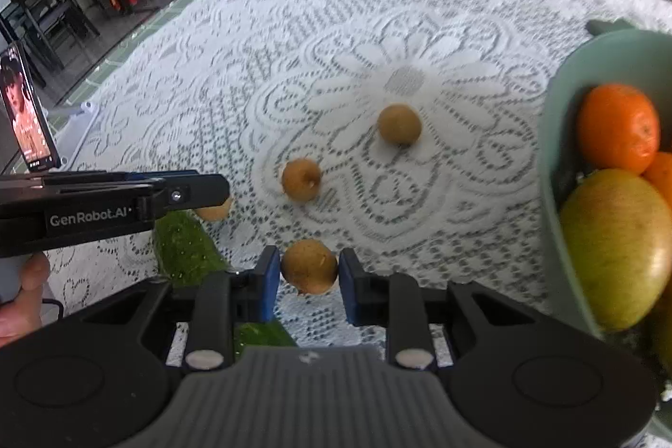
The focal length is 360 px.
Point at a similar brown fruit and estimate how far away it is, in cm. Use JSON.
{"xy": [309, 264], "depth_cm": 13.0}
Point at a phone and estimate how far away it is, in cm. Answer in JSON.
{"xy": [12, 73], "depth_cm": 28.2}
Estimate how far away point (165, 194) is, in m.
0.156
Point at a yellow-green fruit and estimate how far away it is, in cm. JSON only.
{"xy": [597, 234], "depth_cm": 9.7}
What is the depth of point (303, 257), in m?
0.132
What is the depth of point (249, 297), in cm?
9.6
